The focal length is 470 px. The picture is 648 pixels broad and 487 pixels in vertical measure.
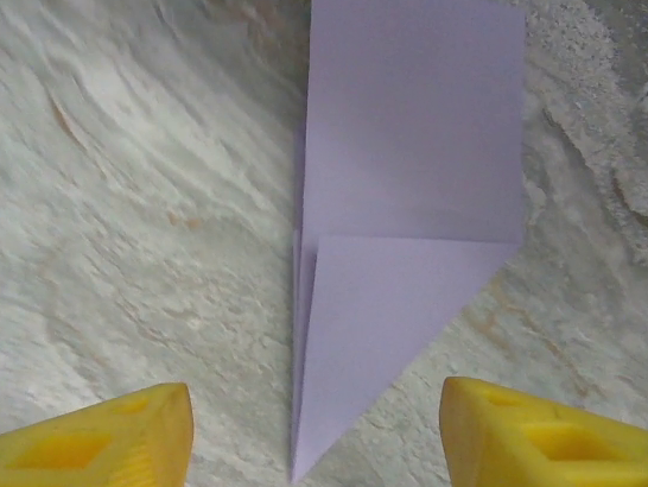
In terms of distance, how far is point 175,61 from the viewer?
18.2cm

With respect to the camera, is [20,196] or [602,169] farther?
[602,169]

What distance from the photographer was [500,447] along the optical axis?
6.8 centimetres

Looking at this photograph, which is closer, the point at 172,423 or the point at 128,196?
the point at 172,423

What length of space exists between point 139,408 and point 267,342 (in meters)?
0.103

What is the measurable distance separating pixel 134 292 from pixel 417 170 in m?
0.124

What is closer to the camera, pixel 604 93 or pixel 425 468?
pixel 425 468

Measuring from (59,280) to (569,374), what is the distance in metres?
0.210

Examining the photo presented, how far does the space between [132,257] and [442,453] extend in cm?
14.6

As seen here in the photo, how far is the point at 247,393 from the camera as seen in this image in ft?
0.592

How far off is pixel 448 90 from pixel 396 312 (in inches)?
3.84

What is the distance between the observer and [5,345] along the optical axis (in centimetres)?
16.8

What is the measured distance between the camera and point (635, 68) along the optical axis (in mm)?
214

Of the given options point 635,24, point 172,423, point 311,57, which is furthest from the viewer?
point 635,24

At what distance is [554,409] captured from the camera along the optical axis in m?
0.077

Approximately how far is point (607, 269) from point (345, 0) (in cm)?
16.3

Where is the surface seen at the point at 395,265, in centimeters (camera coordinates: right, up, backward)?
(2.9, -0.9, -19.2)

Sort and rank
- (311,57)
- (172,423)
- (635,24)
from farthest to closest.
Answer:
(635,24), (311,57), (172,423)

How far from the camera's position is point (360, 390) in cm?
18.7

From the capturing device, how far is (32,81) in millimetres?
173

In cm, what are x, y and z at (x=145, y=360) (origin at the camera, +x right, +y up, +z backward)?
(-6.8, -4.4, -17.5)

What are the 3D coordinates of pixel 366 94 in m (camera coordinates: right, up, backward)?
(0.018, 0.063, -0.193)

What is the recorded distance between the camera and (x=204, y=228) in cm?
18.1
